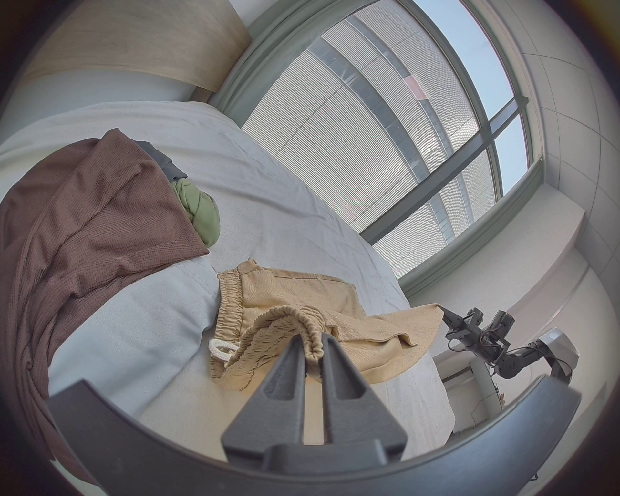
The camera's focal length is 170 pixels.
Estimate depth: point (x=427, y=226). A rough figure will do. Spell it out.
One hundred forty-three centimetres.
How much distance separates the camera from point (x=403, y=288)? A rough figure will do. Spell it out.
One hundred seventy-four centimetres.
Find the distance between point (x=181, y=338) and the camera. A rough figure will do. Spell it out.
Thirteen centimetres.
